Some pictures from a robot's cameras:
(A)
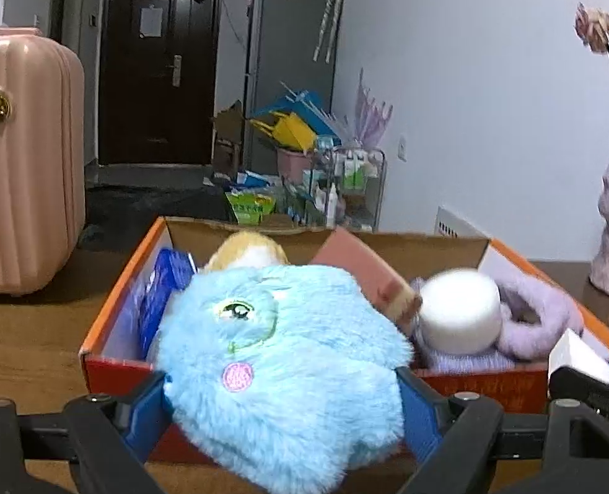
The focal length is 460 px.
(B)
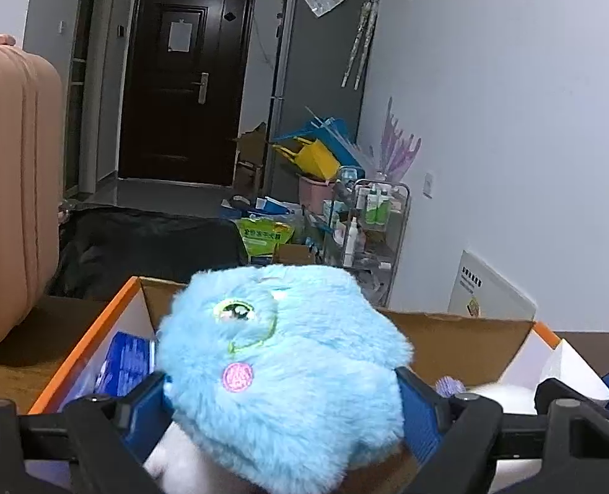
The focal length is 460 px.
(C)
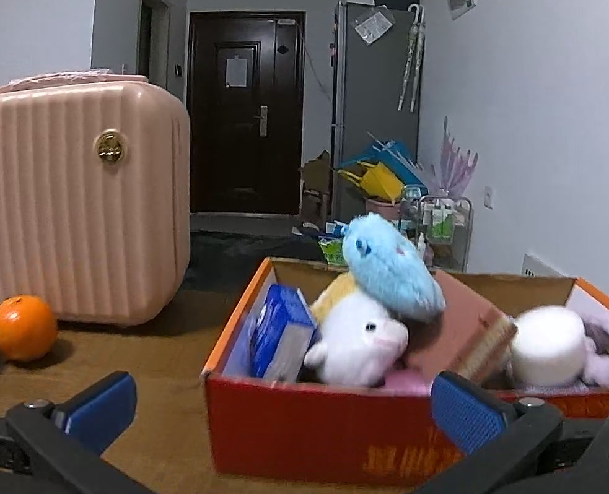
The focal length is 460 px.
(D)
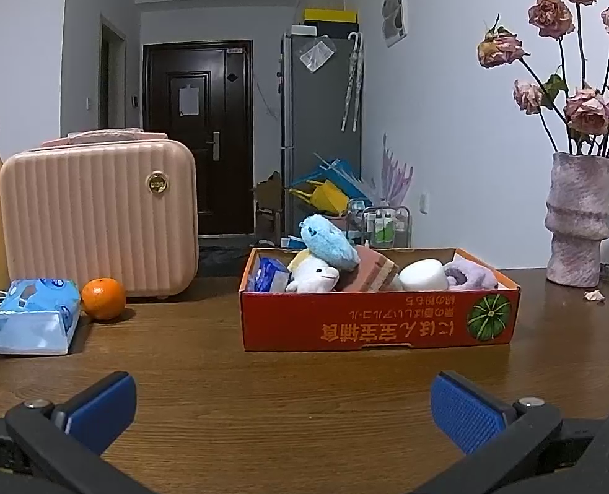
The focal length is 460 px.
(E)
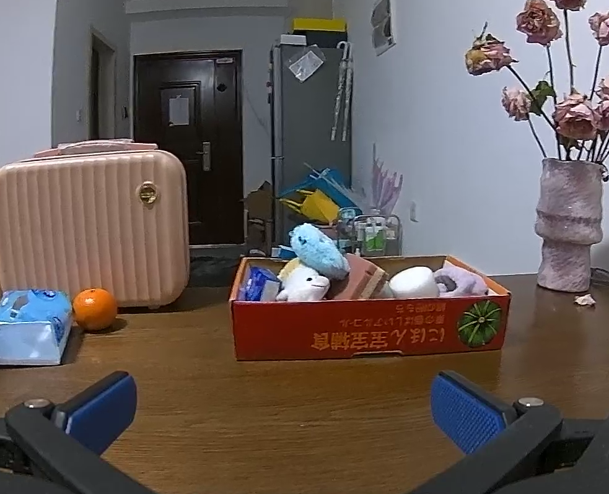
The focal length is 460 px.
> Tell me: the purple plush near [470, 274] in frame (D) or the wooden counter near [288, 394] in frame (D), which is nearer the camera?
The wooden counter.
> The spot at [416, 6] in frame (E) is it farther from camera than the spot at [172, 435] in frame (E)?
Yes.
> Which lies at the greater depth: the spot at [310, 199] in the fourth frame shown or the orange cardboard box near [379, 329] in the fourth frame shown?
The spot at [310, 199] in the fourth frame shown.
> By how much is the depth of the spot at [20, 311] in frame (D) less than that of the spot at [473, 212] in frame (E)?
112.0 cm.
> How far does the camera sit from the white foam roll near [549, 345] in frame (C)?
28.6 cm.
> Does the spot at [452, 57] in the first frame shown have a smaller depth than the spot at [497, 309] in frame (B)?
No.
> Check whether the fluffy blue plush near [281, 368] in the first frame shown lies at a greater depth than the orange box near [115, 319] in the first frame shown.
No.
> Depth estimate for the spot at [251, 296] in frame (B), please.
14.5 cm.
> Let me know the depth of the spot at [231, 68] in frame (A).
436.1 cm.
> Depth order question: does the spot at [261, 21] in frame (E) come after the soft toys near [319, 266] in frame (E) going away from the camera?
Yes.
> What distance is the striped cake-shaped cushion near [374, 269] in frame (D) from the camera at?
54.7 cm.
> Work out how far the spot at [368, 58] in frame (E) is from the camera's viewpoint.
270.7 cm.
